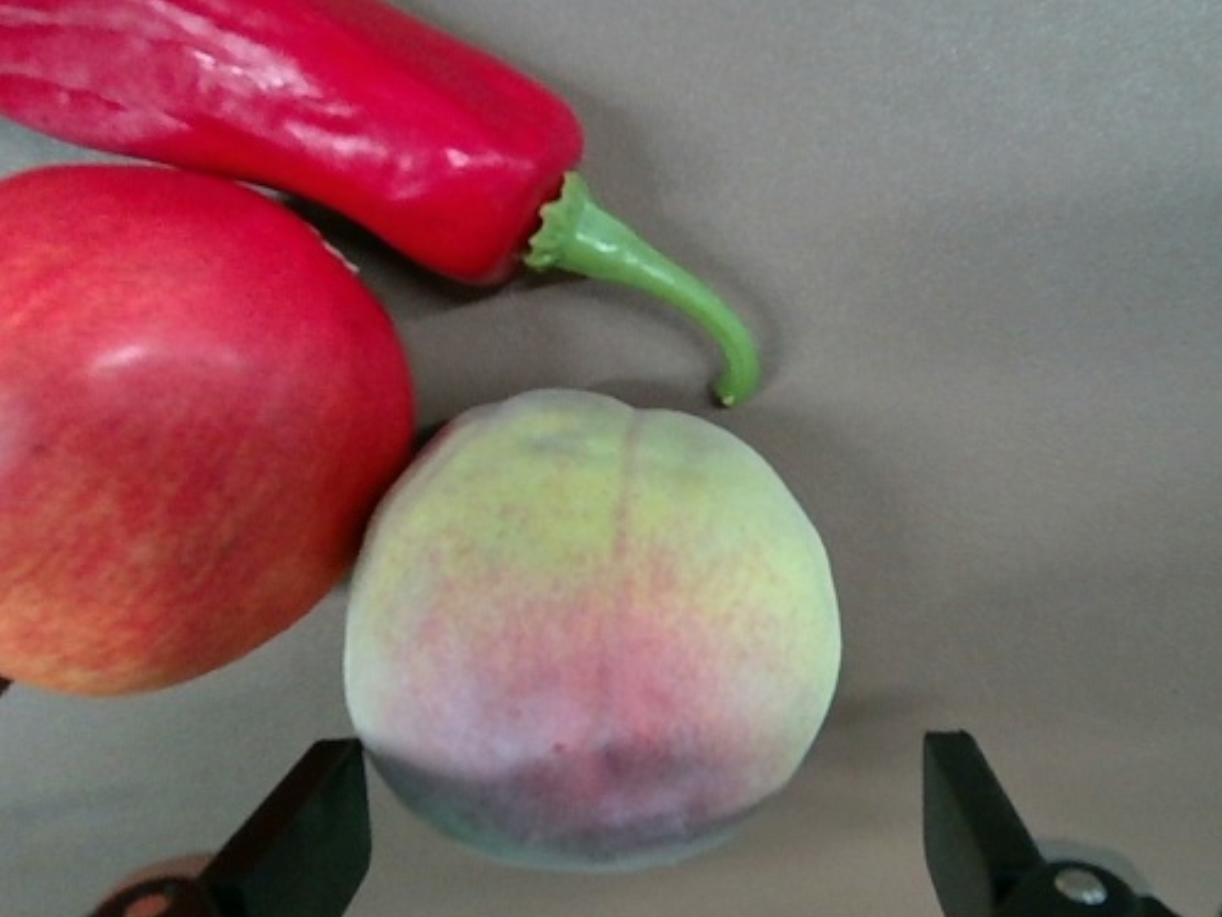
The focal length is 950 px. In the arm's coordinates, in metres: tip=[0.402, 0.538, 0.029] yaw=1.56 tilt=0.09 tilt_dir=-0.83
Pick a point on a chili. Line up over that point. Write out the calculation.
Chili: pixel (191, 40)
Spot straight below the gripper: (647, 754)
Error right in the image: about -0.061 m
Error up in the image: about 0.117 m
Image right, in the arm's axes = (cos(yaw), sin(yaw)) = (cos(1.56), sin(1.56)) = (0.011, 1.000)
Image up, in the arm's axes = (-sin(yaw), cos(yaw)) = (-1.000, 0.011)
Move = error right * image right + error up * image up = -0.061 * (0.011, 1.000) + 0.117 * (-1.000, 0.011) = (-0.118, -0.060) m
New position = tip + move = (0.402, 0.538) + (-0.118, -0.060) = (0.284, 0.478) m
Distance to move = sqrt((-0.118)^2 + (-0.060)^2) = 0.132 m
Lined up already (within 0.02 m)? 0.132 >= 0.02, so no
